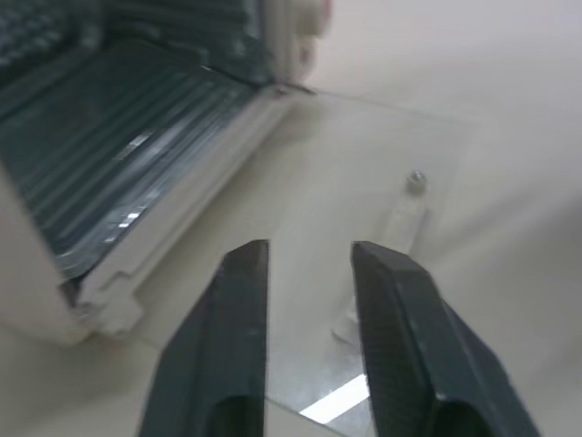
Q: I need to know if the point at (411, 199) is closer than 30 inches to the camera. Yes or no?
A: yes
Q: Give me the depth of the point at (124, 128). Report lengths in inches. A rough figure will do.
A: 12
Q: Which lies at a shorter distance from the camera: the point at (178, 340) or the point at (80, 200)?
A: point at (178, 340)
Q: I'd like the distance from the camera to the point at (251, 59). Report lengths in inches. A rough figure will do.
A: 14
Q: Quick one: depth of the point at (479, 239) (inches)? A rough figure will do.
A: 11
